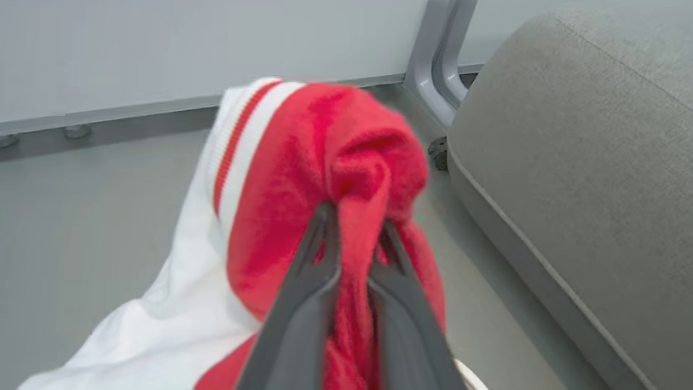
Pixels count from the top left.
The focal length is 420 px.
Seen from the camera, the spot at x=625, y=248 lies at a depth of 39.9 centimeters.
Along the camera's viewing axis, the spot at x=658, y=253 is 37.5 centimeters out.
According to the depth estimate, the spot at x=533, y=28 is 47.6 centimeters from the camera.
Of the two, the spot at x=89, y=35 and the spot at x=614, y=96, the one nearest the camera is the spot at x=614, y=96.
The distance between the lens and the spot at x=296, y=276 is 7.7 centimeters.
